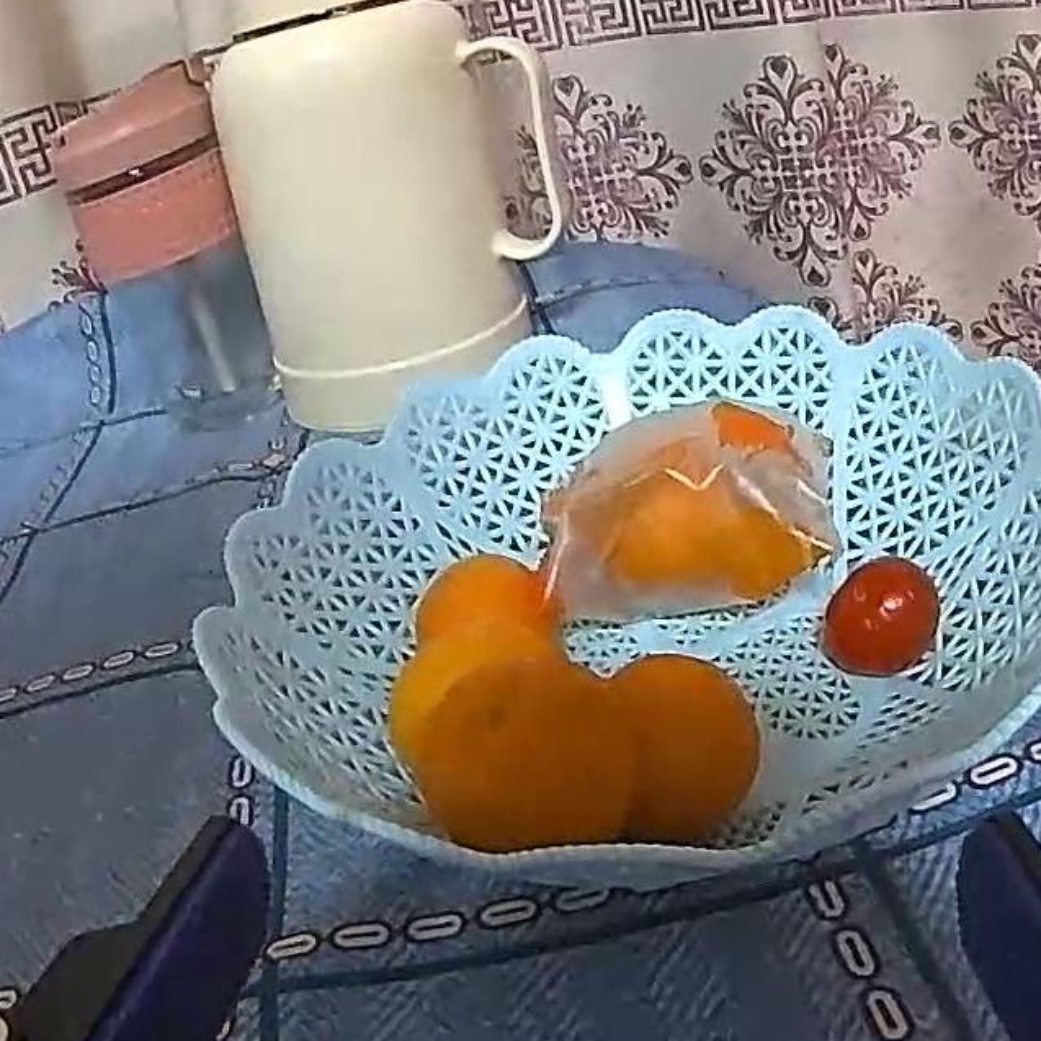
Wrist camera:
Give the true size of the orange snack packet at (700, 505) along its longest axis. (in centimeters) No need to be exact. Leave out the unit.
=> 7
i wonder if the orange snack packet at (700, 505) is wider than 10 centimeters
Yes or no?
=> no
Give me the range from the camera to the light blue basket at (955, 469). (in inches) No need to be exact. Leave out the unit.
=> 10
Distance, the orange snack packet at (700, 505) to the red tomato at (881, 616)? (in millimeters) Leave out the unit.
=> 50
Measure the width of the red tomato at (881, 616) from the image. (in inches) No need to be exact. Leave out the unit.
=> 1
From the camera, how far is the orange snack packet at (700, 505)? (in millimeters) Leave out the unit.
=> 236
